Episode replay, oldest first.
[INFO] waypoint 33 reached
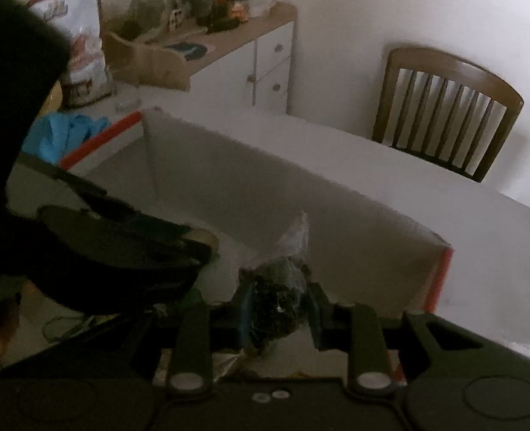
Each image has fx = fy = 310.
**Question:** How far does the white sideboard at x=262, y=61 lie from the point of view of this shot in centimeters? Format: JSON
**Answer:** {"answer_cm": 78.4}

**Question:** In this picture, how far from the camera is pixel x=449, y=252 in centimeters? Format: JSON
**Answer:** {"answer_cm": 16.1}

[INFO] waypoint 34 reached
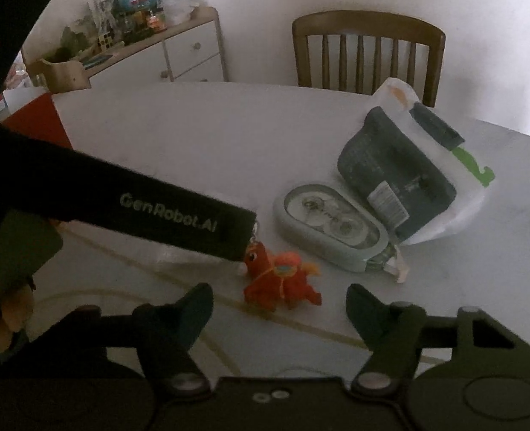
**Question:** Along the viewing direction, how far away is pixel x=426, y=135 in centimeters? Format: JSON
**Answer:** {"answer_cm": 16.8}

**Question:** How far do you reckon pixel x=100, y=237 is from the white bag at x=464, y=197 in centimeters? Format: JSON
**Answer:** {"answer_cm": 25.0}

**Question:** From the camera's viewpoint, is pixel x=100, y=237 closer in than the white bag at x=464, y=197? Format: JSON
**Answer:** {"answer": false}

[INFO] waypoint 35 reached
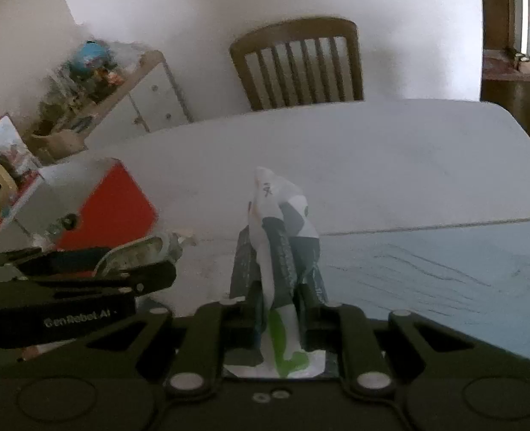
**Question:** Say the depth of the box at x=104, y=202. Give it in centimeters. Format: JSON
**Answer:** {"answer_cm": 35.6}

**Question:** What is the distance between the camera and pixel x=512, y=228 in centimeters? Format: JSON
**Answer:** {"answer_cm": 26.8}

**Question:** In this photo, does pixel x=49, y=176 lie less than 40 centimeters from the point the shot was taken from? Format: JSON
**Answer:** {"answer": false}

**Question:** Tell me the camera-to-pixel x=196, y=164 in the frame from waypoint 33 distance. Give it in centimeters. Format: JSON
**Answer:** {"answer_cm": 26.4}

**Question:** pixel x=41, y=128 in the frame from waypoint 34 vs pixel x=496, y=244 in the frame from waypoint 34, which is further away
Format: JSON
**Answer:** {"answer": "pixel x=41, y=128 in the frame from waypoint 34"}

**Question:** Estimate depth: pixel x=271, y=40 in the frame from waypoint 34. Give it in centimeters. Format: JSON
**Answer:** {"answer_cm": 97.3}

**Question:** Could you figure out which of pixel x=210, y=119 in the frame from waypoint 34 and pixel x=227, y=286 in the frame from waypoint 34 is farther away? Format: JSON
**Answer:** {"answer": "pixel x=210, y=119 in the frame from waypoint 34"}

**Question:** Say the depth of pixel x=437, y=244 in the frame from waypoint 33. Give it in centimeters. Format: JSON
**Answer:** {"answer_cm": 16.7}

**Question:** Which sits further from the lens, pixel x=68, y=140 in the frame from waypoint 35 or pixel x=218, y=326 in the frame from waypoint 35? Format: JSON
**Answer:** {"answer": "pixel x=68, y=140 in the frame from waypoint 35"}

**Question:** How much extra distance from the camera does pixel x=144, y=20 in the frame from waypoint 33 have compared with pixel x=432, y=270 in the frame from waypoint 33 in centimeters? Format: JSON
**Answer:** {"answer_cm": 43.7}

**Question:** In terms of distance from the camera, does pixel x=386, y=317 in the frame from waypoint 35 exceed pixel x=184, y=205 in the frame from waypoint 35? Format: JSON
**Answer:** {"answer": false}

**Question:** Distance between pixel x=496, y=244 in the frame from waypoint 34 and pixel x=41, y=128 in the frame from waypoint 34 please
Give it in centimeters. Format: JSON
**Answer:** {"answer_cm": 34.8}

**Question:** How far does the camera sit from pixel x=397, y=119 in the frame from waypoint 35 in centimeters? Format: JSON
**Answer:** {"answer_cm": 44.5}

